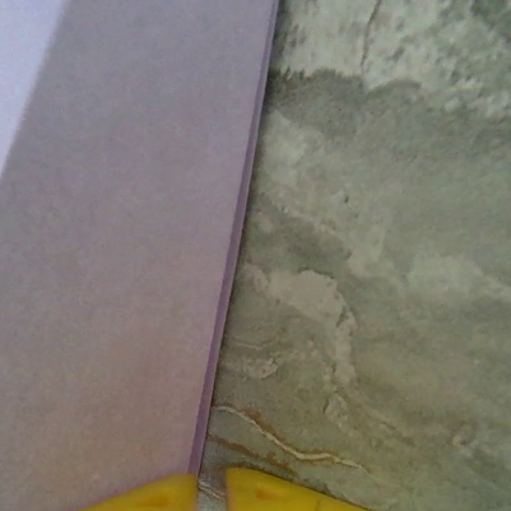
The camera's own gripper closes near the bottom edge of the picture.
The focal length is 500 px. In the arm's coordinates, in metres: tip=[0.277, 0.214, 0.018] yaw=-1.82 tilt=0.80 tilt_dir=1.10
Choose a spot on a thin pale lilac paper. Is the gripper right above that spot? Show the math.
Thin pale lilac paper: pixel (73, 385)
Spot straight below the gripper: (227, 485)
Gap right in the picture ≈ -0.009 m
Gap up in the picture ≈ 0.027 m
Picture right, in the arm's axes = (cos(yaw), sin(yaw)) = (cos(-1.82), sin(-1.82)) = (-0.247, -0.969)
Picture up, in the arm's axes = (-sin(yaw), cos(yaw)) = (0.969, -0.247)
Move = gap right × picture right + gap up × picture up = -0.009 × (-0.247, -0.969) + 0.027 × (0.969, -0.247) = (0.028, 0.002) m
Goal = tip + move = (0.277, 0.214) + (0.028, 0.002) = (0.305, 0.216) m
Distance to move = √(0.028² + 0.002²) = 0.028 m
Lined up (within 0.02 m)? 0.028 ≥ 0.02, so no
